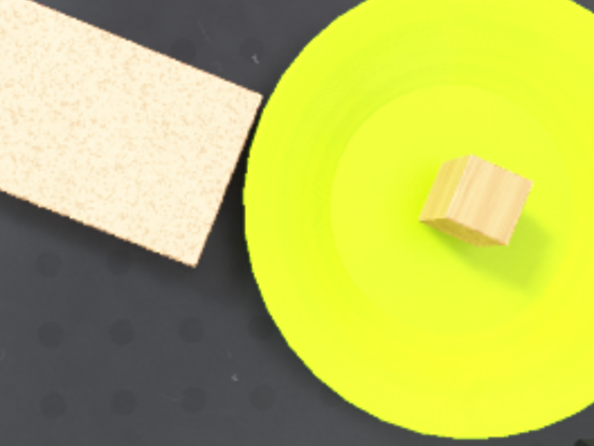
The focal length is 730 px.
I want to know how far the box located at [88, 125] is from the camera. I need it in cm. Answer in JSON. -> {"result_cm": 30.1}
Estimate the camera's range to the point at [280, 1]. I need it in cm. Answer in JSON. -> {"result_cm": 34.9}
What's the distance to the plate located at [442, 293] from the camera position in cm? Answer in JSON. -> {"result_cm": 35.7}
